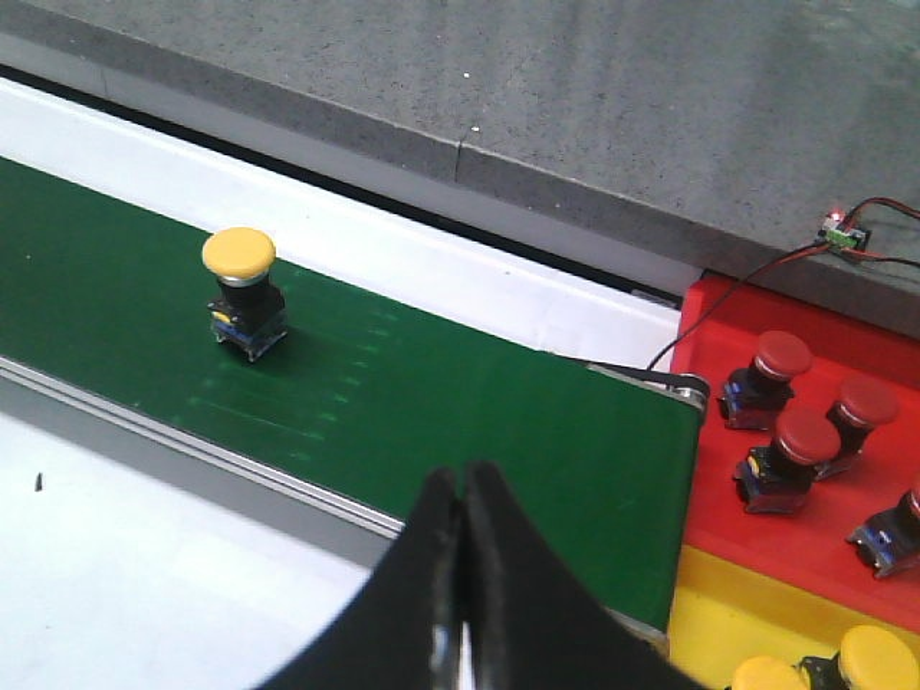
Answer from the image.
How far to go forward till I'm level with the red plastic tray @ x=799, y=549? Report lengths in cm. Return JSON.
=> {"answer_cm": 28.8}
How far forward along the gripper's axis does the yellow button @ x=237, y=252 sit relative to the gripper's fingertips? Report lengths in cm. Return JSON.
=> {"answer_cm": 27.2}
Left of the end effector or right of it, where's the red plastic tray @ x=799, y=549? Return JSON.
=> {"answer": "right"}
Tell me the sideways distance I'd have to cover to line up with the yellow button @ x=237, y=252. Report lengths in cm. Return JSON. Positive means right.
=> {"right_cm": -12.2}
